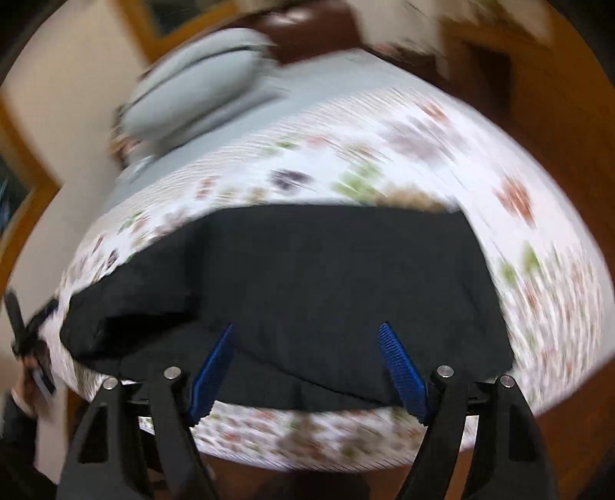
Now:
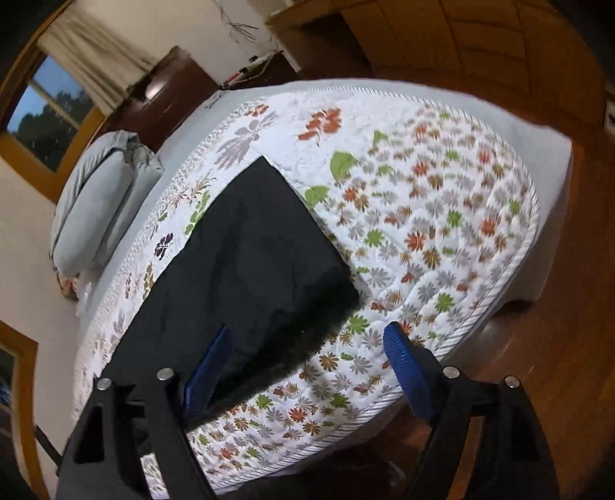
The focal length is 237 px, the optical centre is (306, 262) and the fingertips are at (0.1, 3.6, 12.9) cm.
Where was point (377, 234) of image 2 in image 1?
[537, 341]
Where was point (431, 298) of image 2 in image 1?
[529, 387]
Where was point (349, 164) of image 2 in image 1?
[535, 267]
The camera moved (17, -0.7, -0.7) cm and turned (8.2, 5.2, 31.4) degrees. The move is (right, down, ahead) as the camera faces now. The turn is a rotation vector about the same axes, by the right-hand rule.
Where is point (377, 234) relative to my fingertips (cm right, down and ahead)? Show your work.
In image 1: (537, 341)
Lens distortion: too large to triangulate
Depth by eye ≈ 16.2 cm
Right of the camera ≈ 5.0 cm
Down from the camera ≈ -2.0 cm
Offset = (right, down, depth) − fingertips = (5.0, -2.0, 16.2) − (0.1, 3.6, 12.9) = (4.9, -5.6, 3.3) cm
Would closing now pinch that exact spot? no
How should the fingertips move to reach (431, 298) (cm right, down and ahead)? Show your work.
In image 1: (529, 387)
Lens distortion: too large to triangulate
Depth by eye ≈ 13.8 cm
Right of the camera ≈ 8.1 cm
Down from the camera ≈ 2.3 cm
Offset = (right, down, depth) − fingertips = (8.1, 2.3, 13.8) − (0.1, 3.6, 12.9) = (8.0, -1.3, 0.9) cm
Would closing now pinch that exact spot? no
